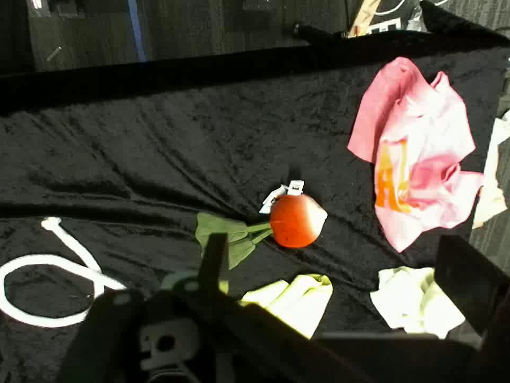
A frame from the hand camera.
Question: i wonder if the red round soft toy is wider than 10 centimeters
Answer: No.

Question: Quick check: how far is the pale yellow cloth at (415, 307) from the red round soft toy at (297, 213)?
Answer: I get 31.5 centimeters.

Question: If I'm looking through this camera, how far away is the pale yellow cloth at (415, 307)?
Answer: I'd say 69.3 centimeters.

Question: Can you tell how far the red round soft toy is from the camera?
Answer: About 55.3 centimeters from the camera.

